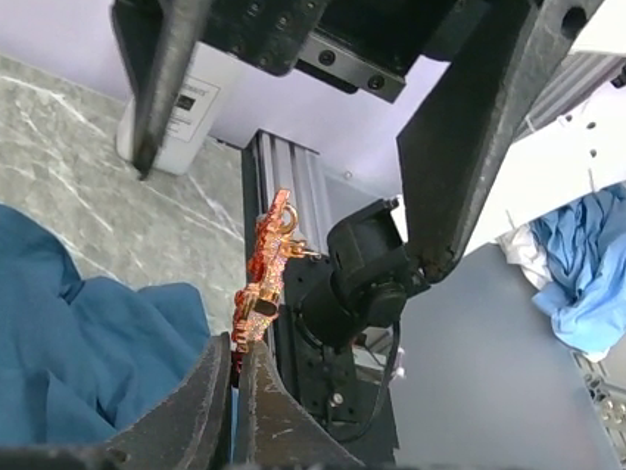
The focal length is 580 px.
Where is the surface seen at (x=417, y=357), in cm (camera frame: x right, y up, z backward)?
(11.5, -13.6, -63.9)

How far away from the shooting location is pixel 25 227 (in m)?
0.434

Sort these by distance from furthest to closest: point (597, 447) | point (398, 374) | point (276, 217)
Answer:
point (597, 447)
point (398, 374)
point (276, 217)

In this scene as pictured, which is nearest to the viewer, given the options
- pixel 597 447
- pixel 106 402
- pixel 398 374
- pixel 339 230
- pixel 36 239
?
pixel 106 402

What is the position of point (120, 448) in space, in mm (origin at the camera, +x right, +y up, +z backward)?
(-26, -29, -74)

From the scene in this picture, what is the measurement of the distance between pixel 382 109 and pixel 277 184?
17.1 cm

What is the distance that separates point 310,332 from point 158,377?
16.7cm

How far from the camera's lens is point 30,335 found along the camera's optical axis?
0.387 m

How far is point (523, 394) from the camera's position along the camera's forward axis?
71.1cm

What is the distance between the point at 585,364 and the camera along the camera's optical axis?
846 millimetres

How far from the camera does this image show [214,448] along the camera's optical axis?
0.254ft

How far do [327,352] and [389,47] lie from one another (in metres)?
0.382

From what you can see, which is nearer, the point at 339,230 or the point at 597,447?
the point at 339,230

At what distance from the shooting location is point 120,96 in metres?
0.672

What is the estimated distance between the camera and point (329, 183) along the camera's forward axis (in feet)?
2.525

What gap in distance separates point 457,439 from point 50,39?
1.995ft

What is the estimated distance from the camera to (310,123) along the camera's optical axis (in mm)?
753

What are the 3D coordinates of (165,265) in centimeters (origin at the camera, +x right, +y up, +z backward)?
(-13.6, -2.9, -52.3)

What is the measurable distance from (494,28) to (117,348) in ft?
1.118

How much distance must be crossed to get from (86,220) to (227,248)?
14.4 centimetres

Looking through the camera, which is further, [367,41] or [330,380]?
[330,380]

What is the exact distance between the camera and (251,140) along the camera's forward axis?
29.52 inches

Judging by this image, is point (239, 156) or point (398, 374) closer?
point (398, 374)
